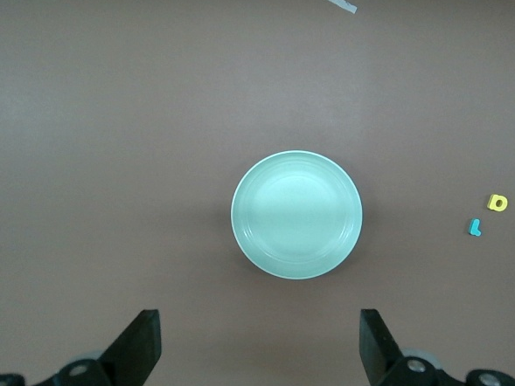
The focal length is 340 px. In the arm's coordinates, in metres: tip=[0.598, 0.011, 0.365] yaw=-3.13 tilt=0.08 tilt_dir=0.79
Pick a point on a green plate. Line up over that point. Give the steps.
Green plate: at (296, 214)
Where the gripper would land: (288, 195)
Error right in the picture ≈ 0.012 m
Error up in the picture ≈ -0.030 m
Picture right, in the arm's axes = (cos(yaw), sin(yaw)) = (cos(-3.13), sin(-3.13)) = (-1.000, -0.012)
Picture up, in the arm's axes = (-sin(yaw), cos(yaw)) = (0.012, -1.000)
Move = error right × picture right + error up × picture up = 0.012 × (-1.000, -0.012) + (-0.030) × (0.012, -1.000) = (-0.012, 0.030) m
Goal = tip + move = (0.598, 0.011) + (-0.012, 0.030) = (0.586, 0.041) m
Length of the move = √((-0.012)² + 0.030²) = 0.032 m
Lined up already (within 0.02 m)? 0.032 ≥ 0.02, so no
